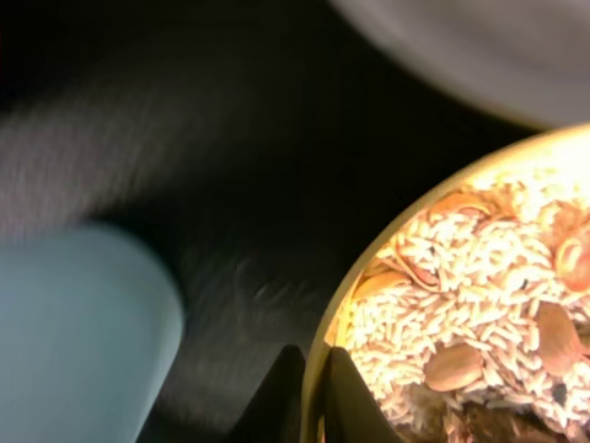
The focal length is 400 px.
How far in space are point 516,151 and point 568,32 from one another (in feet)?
0.114

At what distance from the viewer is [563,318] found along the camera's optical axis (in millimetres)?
99

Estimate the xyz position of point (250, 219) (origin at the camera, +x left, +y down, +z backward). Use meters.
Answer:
(0.013, -0.001, -0.120)

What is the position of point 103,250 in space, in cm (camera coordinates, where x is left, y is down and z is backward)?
(5.9, 0.9, -12.5)

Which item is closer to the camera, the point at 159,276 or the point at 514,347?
the point at 514,347

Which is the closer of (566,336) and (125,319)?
(566,336)

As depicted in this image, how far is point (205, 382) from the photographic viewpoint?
0.451ft

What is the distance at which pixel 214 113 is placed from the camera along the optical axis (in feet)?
0.373

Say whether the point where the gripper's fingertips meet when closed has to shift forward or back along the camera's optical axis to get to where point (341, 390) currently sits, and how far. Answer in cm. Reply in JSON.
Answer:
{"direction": "back", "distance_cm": 2.5}

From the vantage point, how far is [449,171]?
4.25 inches

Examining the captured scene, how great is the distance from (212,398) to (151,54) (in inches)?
4.38

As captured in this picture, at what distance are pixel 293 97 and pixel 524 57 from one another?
0.196 ft

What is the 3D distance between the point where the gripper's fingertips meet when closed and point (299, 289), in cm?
3.2

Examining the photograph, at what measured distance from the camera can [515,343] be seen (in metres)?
0.100

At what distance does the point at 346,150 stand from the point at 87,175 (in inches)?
3.10

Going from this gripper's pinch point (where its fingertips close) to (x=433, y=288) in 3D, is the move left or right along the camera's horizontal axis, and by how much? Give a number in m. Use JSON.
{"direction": "right", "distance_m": 0.031}

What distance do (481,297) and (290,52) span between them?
81mm

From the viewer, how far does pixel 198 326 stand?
0.132m

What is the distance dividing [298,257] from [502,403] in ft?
0.222

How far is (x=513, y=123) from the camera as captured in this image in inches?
4.02

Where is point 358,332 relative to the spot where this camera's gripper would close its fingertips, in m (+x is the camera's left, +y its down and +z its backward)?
(-0.012, -0.006, -0.007)

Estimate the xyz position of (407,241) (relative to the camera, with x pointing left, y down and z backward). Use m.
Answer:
(-0.028, 0.005, -0.099)

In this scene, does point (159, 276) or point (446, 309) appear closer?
point (446, 309)

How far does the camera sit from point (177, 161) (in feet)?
0.390

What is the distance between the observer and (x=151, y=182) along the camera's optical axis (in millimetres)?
122
